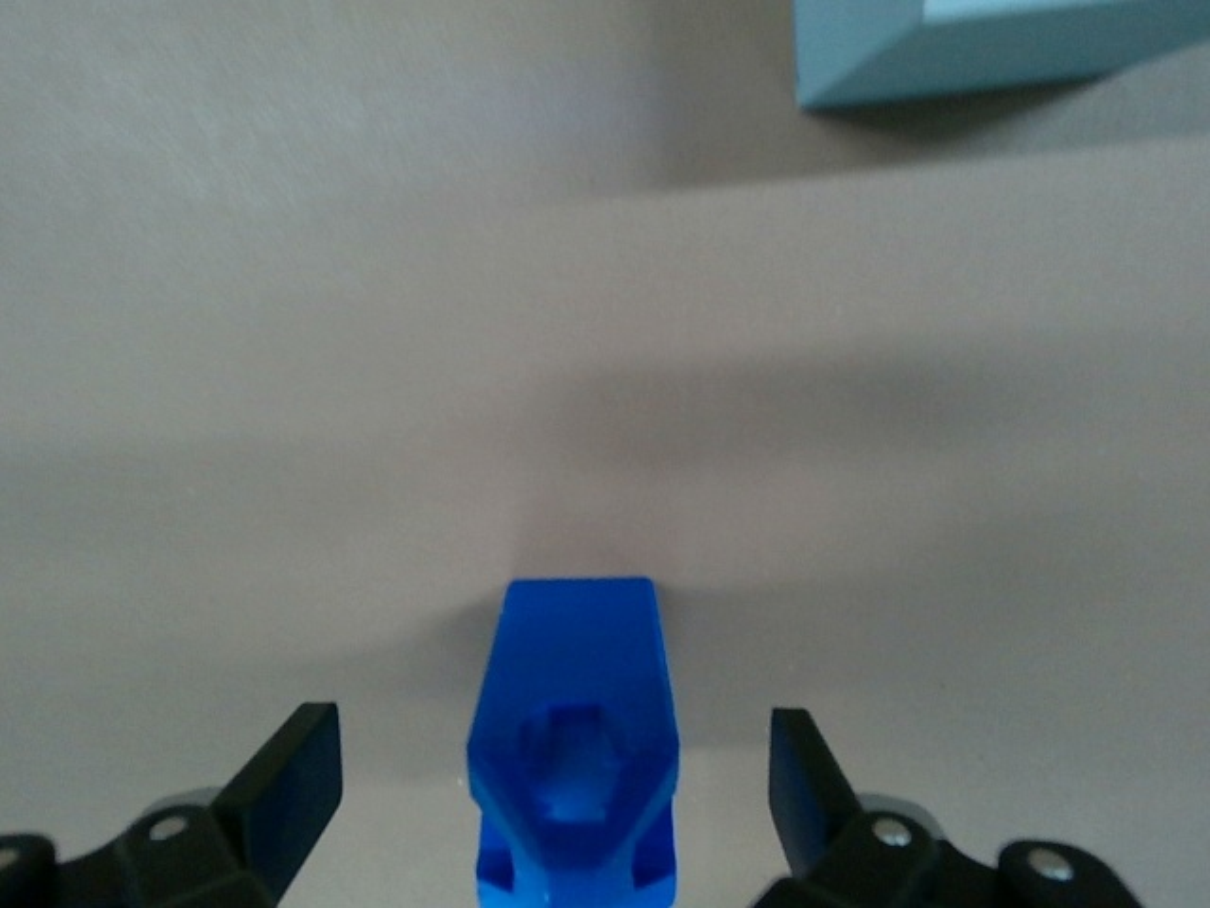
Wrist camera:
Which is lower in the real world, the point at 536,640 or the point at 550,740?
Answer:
the point at 536,640
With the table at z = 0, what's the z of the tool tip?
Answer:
7.1cm
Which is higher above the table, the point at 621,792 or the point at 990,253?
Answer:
the point at 621,792
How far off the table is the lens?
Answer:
20.7cm
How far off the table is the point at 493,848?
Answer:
7.9cm
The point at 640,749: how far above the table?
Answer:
7.8cm
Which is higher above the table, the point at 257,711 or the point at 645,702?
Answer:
the point at 645,702
